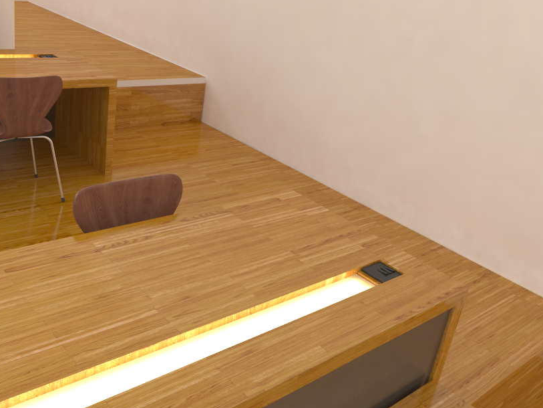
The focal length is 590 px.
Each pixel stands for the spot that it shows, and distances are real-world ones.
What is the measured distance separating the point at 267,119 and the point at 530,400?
249 cm

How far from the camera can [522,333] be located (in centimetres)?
272

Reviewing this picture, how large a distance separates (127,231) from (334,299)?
633mm

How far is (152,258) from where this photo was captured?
1621 mm

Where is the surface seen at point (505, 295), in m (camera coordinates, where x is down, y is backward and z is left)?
(0.46, -3.01, -1.17)

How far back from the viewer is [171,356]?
1302mm

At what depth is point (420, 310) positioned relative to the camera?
1.60 meters

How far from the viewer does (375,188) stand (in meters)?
3.72

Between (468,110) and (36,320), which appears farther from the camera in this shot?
(468,110)

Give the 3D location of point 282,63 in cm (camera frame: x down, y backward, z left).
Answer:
(-98, -413, -8)

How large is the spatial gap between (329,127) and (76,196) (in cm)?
243

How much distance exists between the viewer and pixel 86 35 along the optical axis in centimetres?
563

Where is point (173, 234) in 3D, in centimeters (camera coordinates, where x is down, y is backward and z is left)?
(9, -177, 29)

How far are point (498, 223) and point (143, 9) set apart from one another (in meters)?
3.67

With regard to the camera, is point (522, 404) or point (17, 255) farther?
point (522, 404)

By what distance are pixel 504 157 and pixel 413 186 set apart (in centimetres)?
58

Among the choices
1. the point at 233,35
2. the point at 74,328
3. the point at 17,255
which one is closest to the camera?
the point at 74,328

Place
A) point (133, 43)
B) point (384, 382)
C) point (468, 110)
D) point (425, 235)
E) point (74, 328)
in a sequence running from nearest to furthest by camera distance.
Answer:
1. point (74, 328)
2. point (384, 382)
3. point (468, 110)
4. point (425, 235)
5. point (133, 43)

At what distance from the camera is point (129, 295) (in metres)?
1.45

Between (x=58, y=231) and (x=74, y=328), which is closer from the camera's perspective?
(x=74, y=328)

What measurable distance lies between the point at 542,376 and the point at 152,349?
2.20 metres

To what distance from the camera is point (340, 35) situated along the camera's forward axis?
12.2ft

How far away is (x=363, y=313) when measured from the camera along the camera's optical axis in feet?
5.06
